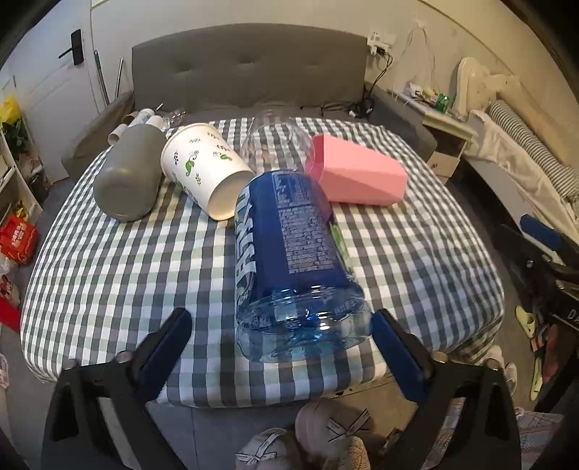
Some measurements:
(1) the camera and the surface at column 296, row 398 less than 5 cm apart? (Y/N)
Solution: N
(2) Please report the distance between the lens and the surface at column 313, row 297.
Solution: 8.9 cm
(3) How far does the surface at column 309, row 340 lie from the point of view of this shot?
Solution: 8.8 cm
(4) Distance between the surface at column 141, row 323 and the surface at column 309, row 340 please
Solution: 12.8 cm
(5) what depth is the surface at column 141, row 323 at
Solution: 13.7 cm
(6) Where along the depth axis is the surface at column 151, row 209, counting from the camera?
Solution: 20.5 cm
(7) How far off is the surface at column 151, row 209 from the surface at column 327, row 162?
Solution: 18.0 cm
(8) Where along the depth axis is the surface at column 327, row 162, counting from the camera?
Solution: 17.1 cm
